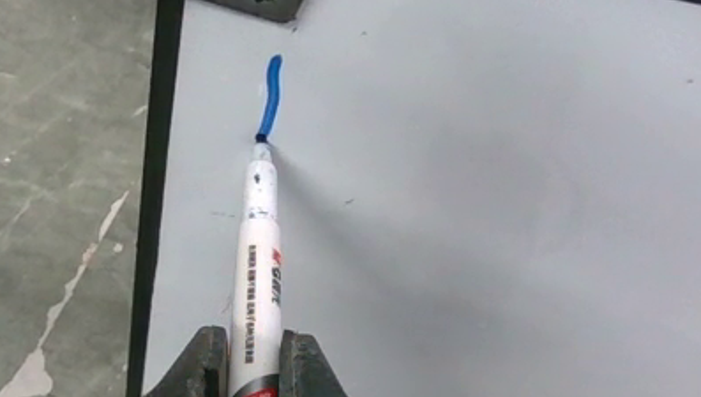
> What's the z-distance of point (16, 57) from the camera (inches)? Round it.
Approximately 13 in.
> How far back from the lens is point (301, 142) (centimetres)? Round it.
About 20 cm from the camera.
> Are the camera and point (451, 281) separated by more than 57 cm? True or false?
false
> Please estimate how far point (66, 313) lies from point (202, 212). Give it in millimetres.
That's roughly 124 mm.
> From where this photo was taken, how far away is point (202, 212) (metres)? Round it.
The camera is 0.22 m from point (202, 212).
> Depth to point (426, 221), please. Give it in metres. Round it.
0.23 m, roughly.
